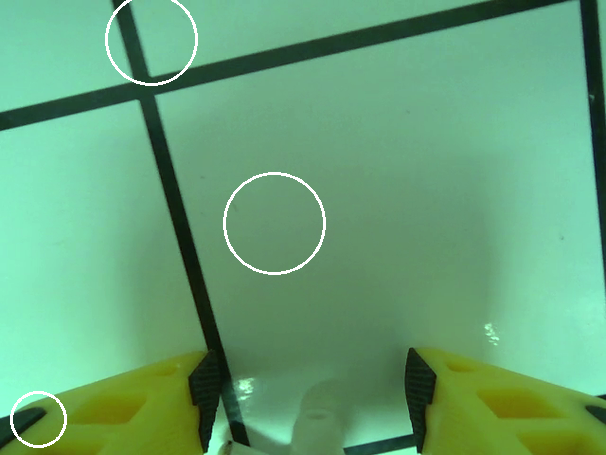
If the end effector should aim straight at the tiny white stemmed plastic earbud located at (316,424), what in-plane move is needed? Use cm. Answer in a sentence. The horizontal and vertical correction to target the tiny white stemmed plastic earbud located at (316,424) is 0.2 cm right and 1.4 cm down.
